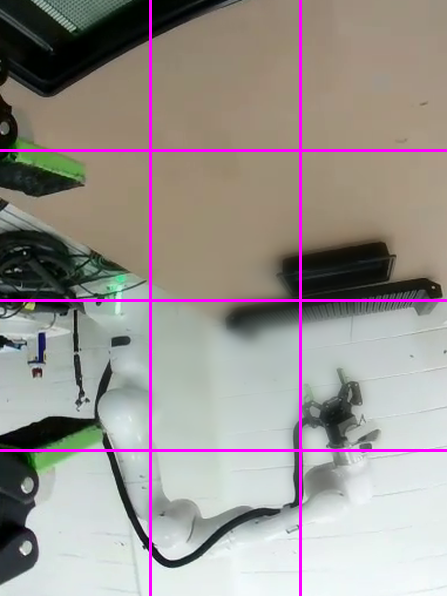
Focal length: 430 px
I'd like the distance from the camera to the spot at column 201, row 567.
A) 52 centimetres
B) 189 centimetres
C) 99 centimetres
B
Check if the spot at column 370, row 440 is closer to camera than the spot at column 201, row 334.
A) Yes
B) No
A
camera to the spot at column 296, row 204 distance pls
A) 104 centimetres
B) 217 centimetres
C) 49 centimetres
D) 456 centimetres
C
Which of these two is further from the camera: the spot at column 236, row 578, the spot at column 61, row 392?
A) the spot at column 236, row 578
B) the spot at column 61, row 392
B
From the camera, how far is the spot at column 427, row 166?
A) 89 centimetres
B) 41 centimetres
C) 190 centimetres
B
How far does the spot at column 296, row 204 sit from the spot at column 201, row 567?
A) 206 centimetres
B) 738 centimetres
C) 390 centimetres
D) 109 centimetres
A
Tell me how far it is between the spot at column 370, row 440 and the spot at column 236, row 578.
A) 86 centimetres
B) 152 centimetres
B
